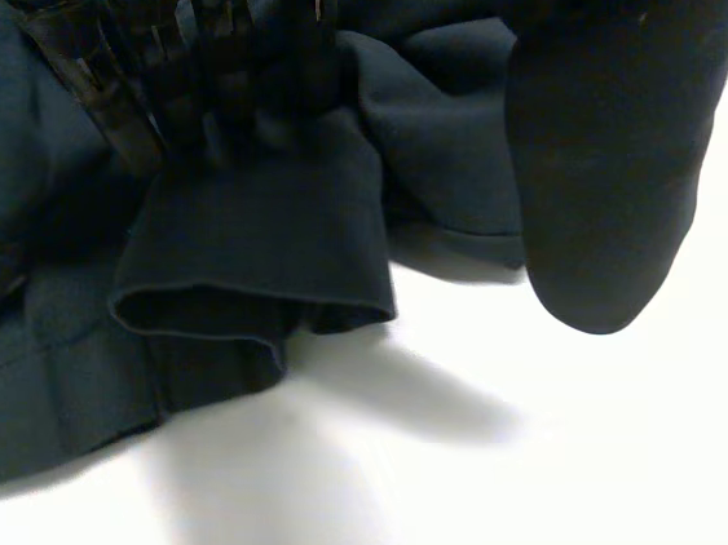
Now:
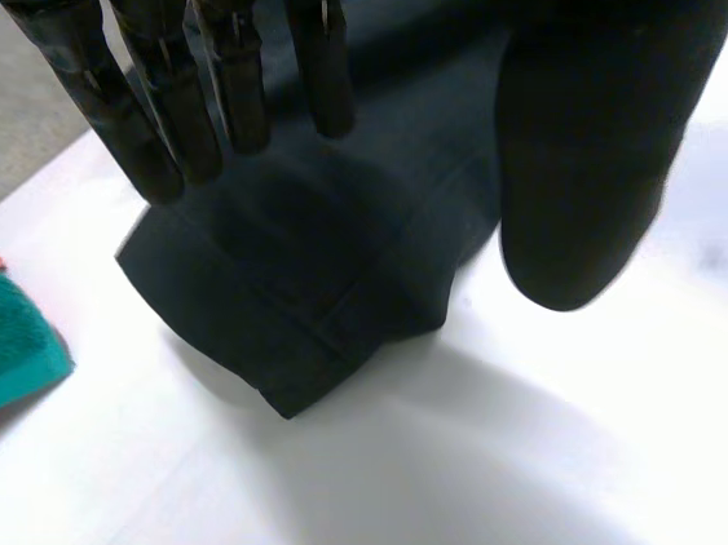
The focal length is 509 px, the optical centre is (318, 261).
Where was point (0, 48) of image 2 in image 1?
out of view
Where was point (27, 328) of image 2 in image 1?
out of view
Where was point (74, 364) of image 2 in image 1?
out of view
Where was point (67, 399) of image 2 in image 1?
out of view
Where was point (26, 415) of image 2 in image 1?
out of view
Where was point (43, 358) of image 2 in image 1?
out of view
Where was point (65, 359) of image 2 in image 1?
out of view
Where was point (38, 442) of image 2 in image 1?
out of view
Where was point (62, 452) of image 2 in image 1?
out of view
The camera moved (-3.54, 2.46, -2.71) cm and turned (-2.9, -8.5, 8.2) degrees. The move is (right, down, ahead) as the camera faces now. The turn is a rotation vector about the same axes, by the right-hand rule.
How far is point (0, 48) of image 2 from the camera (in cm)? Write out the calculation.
In image 1: out of view, so can't triangulate
Depth by eye ~ 57.3 cm
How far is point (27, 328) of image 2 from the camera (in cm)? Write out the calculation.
In image 1: out of view, so can't triangulate
Depth by eye ~ 26.8 cm
